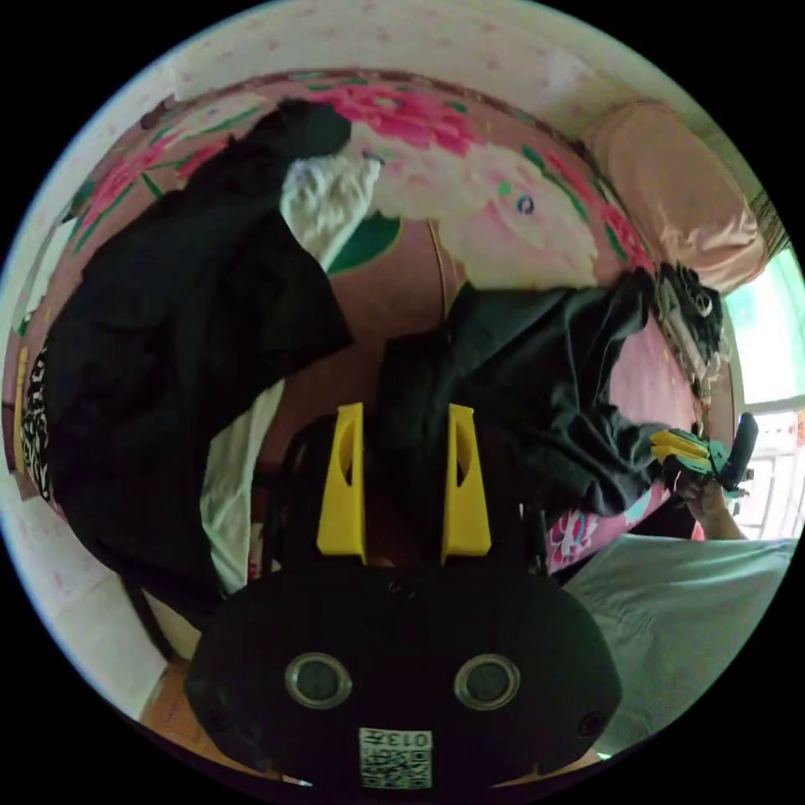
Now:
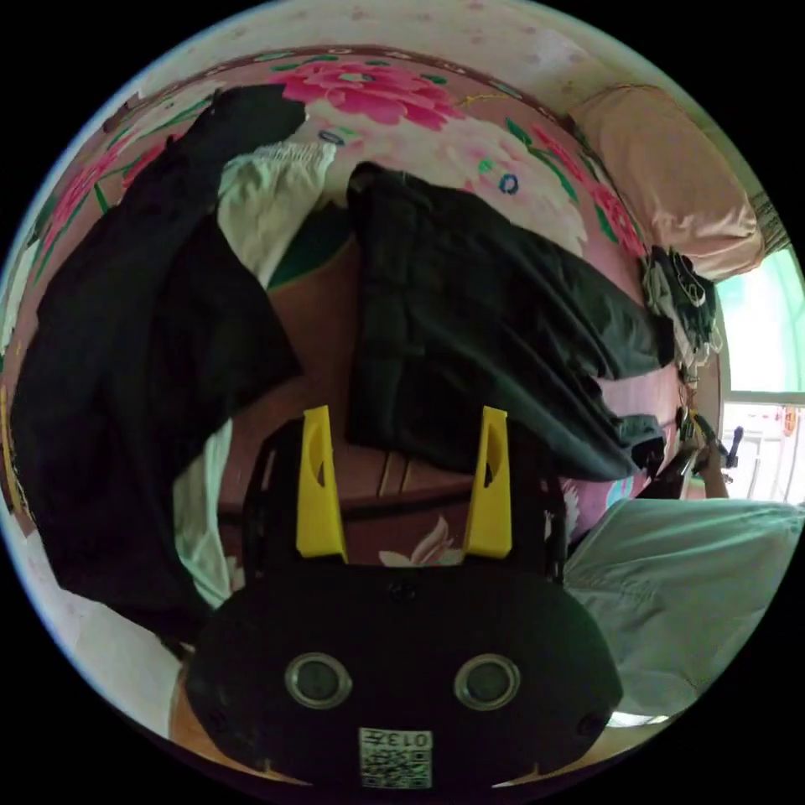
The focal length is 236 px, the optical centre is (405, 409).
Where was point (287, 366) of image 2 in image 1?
[342, 337]
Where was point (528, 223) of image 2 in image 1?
[544, 241]
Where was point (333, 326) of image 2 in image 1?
[382, 310]
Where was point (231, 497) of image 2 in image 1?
[269, 457]
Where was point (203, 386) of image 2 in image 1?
[263, 343]
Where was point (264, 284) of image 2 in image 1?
[324, 269]
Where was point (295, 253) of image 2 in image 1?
[349, 249]
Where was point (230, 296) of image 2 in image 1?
[295, 273]
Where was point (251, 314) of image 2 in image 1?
[314, 290]
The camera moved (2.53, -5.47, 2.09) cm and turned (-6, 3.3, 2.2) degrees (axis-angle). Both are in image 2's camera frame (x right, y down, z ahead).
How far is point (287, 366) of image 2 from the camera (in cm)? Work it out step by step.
In image 1: (342, 337)
Lens distortion: too large to triangulate
Depth by eye ~ 19.3 cm
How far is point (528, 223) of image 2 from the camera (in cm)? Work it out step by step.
In image 1: (544, 241)
Lens distortion: too large to triangulate
Depth by eye ~ 30.3 cm
